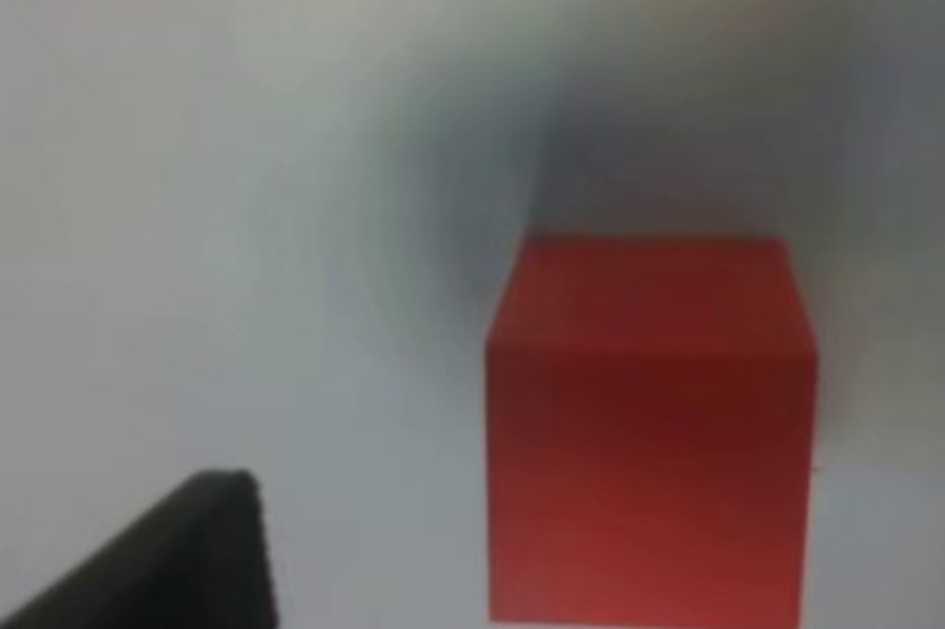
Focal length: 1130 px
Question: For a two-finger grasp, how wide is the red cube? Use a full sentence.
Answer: The red cube is roughly 0.036m across.

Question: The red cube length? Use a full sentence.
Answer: In real life, the red cube is about 0.053m long.

